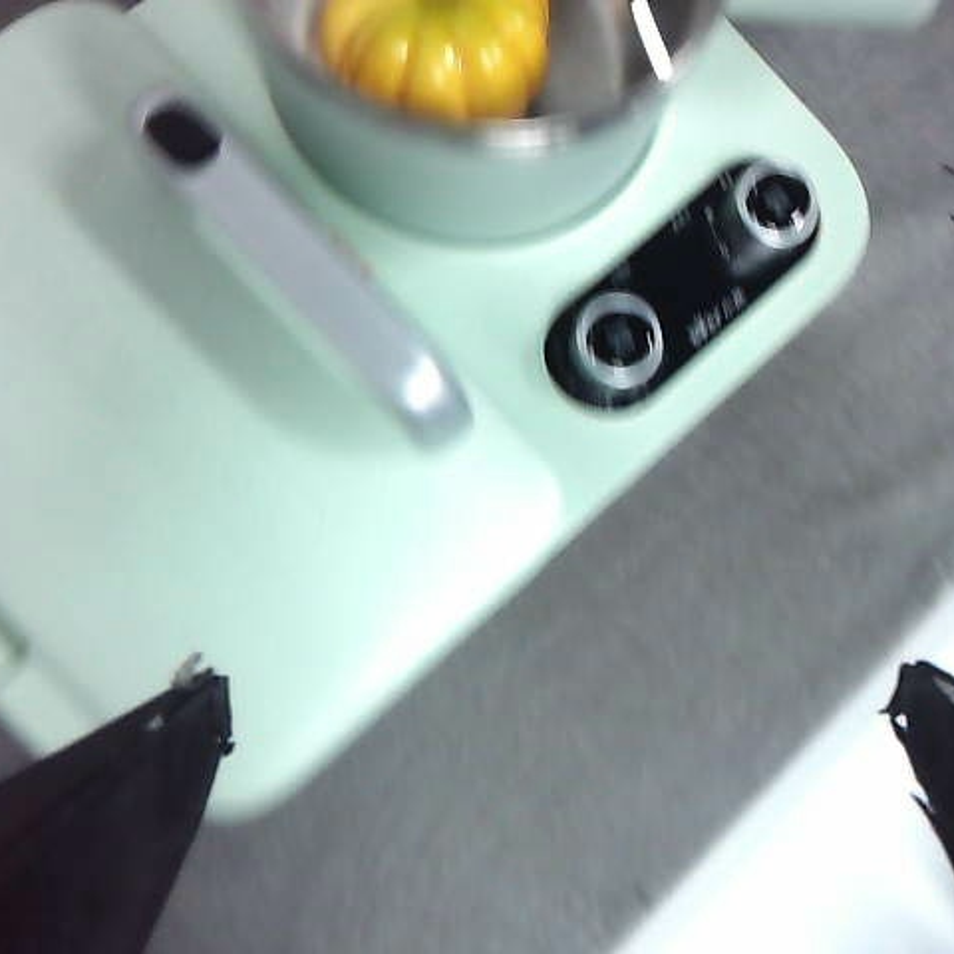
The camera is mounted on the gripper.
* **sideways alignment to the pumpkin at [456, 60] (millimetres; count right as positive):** -37
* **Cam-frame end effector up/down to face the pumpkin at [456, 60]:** up
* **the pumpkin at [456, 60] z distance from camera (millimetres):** 301
